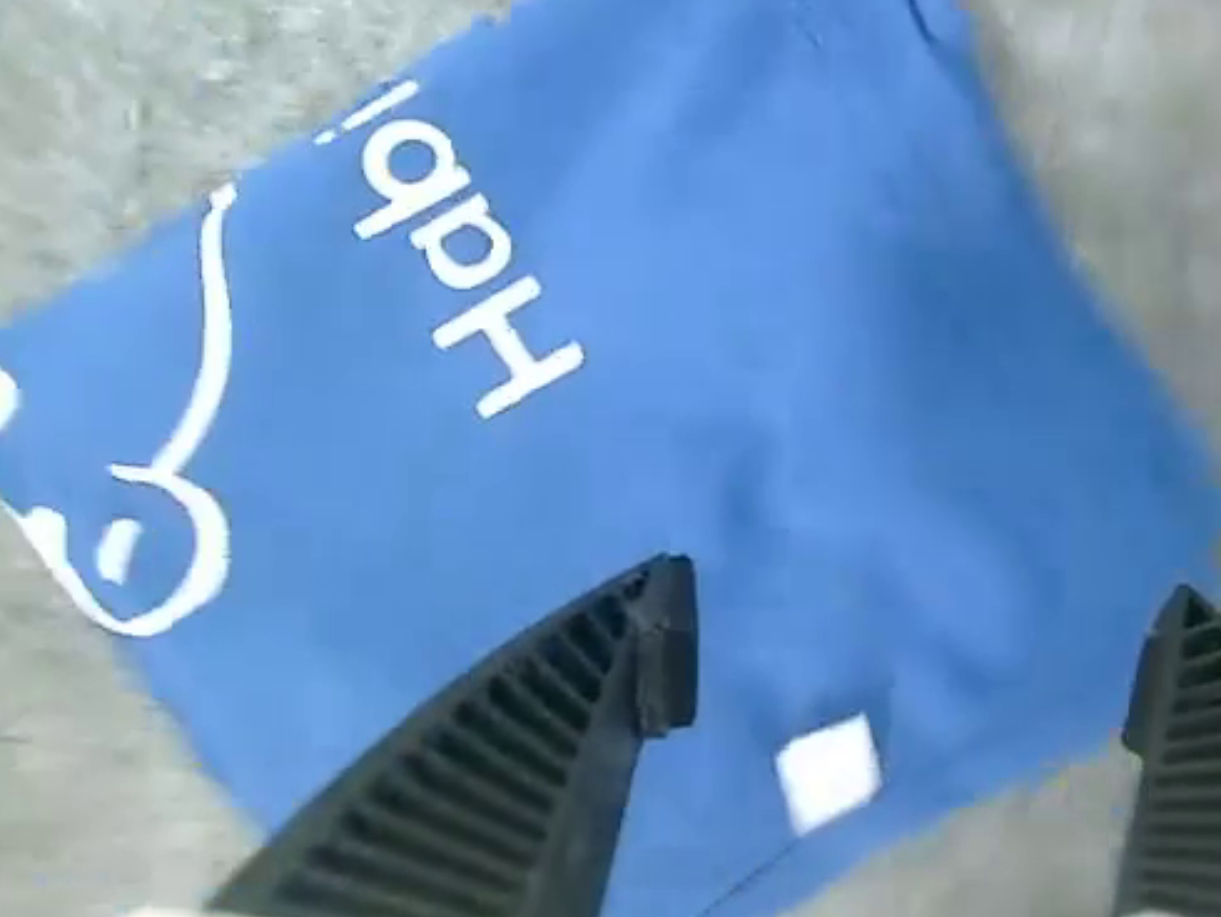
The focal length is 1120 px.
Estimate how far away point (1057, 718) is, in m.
0.217
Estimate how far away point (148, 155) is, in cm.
19.5
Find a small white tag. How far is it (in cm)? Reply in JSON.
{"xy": [826, 768], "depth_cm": 21.6}
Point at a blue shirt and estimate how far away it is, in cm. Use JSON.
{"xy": [703, 260], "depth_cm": 20.2}
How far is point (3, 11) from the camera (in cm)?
19.1
